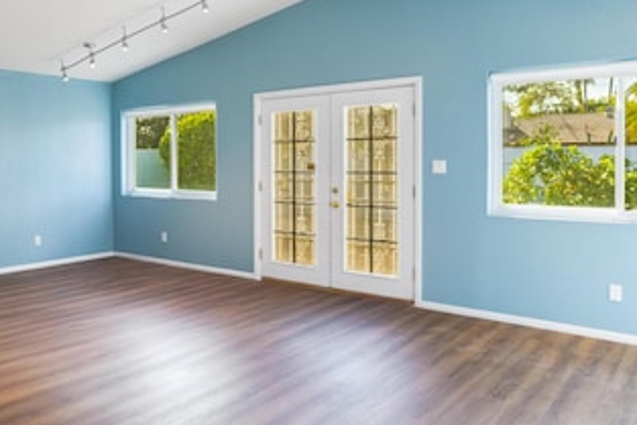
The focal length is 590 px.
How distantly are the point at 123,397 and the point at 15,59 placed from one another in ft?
15.6

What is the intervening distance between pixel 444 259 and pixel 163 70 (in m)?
4.29

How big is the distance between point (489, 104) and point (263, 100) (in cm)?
254

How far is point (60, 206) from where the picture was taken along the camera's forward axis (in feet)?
24.5

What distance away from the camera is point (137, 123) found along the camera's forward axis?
8.02 meters

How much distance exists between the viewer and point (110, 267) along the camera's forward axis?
7.38 meters

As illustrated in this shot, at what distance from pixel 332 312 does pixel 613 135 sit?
8.85 feet

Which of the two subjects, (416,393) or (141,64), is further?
(141,64)

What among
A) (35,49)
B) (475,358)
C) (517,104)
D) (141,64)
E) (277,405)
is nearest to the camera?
(277,405)

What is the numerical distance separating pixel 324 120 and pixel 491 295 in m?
2.34

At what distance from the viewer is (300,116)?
6449mm

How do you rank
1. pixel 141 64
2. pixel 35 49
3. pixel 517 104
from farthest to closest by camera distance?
pixel 141 64 → pixel 35 49 → pixel 517 104

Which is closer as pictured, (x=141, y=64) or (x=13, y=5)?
(x=13, y=5)

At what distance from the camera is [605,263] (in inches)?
190

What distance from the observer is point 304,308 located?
564cm

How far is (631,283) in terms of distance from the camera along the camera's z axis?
4.75 meters

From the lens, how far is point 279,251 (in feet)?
22.1

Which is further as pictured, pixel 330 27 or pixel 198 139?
pixel 198 139

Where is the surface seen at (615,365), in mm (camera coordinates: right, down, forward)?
(1942, 997, 4313)

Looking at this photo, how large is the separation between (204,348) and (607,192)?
11.0ft

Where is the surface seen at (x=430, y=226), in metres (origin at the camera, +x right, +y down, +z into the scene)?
(0.99, 0.11, 5.61)

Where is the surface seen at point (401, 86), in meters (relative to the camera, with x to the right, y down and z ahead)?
(0.76, -1.21, 5.69)

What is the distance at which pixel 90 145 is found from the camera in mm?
7817
